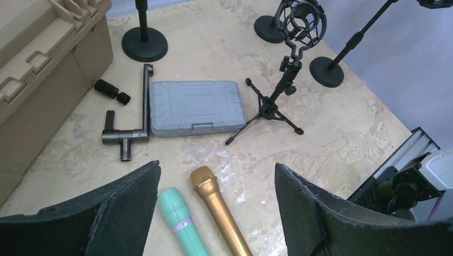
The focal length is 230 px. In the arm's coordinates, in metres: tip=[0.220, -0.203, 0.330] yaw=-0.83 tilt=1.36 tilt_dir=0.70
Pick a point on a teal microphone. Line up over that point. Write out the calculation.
Teal microphone: pixel (173, 207)
Where the gripper would land: (188, 224)
Offset right in the image ≈ -0.028 m
Offset up in the image ≈ 0.024 m
Image right, in the arm's axes = (cos(yaw), sin(yaw)) = (cos(-0.83), sin(-0.83)) = (0.675, -0.738)
Image up, in the arm's axes = (-sin(yaw), cos(yaw)) = (0.738, 0.675)
Move = offset right · image right + offset up · image up = -0.028 · (0.675, -0.738) + 0.024 · (0.738, 0.675) = (-0.001, 0.037) m
Goal = tip + move = (0.220, -0.203) + (-0.001, 0.037) = (0.219, -0.166) m
Length of the move = √((-0.001)² + 0.037²) = 0.037 m
Lined up before moving (within 0.02 m)? 0.037 ≥ 0.02, so no
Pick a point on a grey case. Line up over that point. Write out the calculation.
Grey case: pixel (197, 109)
Where the gripper would land: (188, 224)
Offset right in the image ≈ -0.002 m
Offset up in the image ≈ 0.221 m
Image right, in the arm's axes = (cos(yaw), sin(yaw)) = (cos(-0.83), sin(-0.83)) = (0.675, -0.738)
Image up, in the arm's axes = (-sin(yaw), cos(yaw)) = (0.738, 0.675)
Move = offset right · image right + offset up · image up = -0.002 · (0.675, -0.738) + 0.221 · (0.738, 0.675) = (0.162, 0.151) m
Goal = tip + move = (0.220, -0.203) + (0.162, 0.151) = (0.382, -0.052) m
Length of the move = √(0.162² + 0.151²) = 0.221 m
Lined up before moving (within 0.02 m)? 0.221 ≥ 0.02, so no
